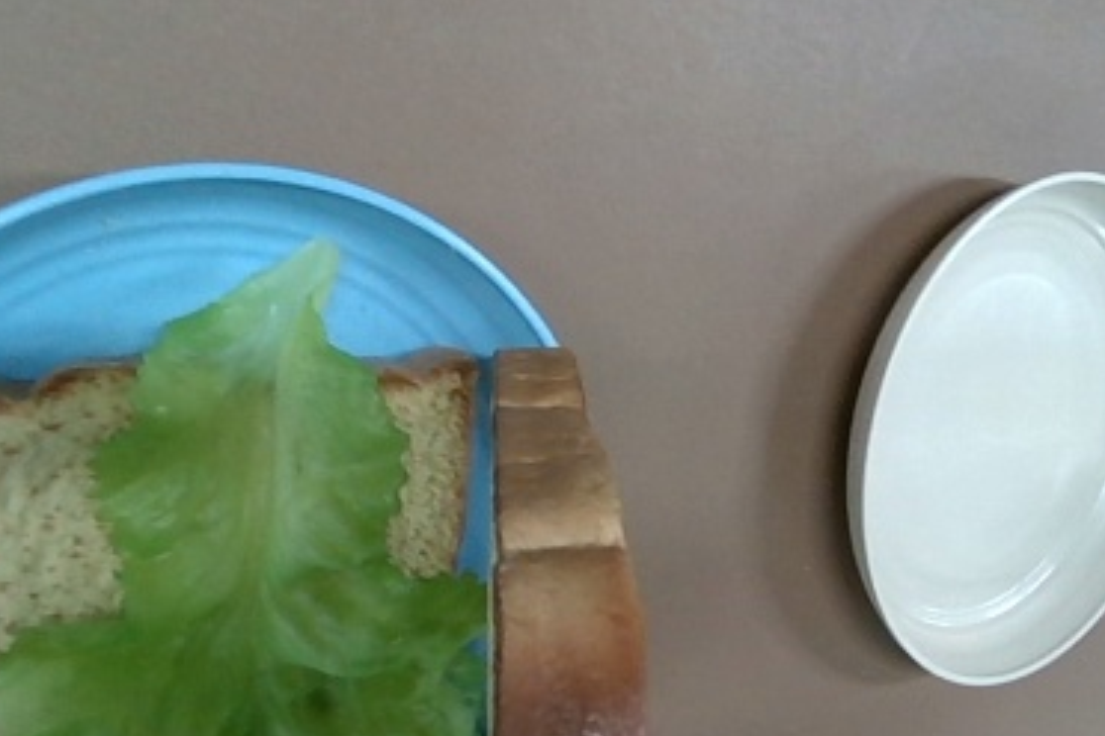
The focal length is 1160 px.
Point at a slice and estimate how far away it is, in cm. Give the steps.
Position in the image: (562, 645)
Edges: (494, 605), (640, 605)
Apparent size = 640 - 494 = 146 px
Actual size ≈ 1.8 cm
Depth = focal length · actual size / apparent size = 1160 · 1.8 / 146 = 14.3 cm
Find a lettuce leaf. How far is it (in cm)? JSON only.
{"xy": [253, 645], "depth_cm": 26.3}
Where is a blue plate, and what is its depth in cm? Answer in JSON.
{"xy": [31, 271], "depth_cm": 23.8}
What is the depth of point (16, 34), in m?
0.24
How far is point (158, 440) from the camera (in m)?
0.25
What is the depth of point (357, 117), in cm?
28.3
